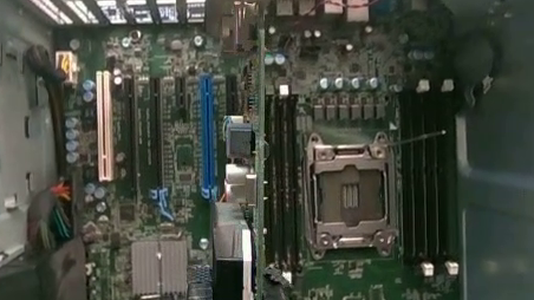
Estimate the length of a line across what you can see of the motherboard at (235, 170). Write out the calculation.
True size ≈ 31.2 cm
Endpoints: (73, 173), (454, 166)
Apparent size = √((454 - 73)² + (173 - 166)²) = 381 px
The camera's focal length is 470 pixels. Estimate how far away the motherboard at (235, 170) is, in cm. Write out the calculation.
Depth = focal length × true size / apparent size = 470 × 31.2 / 381 = 38.5 cm
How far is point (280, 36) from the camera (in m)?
0.380
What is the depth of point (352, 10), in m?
0.355
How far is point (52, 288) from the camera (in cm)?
28.1
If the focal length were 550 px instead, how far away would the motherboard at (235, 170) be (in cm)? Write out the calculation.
Depth = focal length × true size / apparent size = 550 × 31.2 / 381 = 45.0 cm
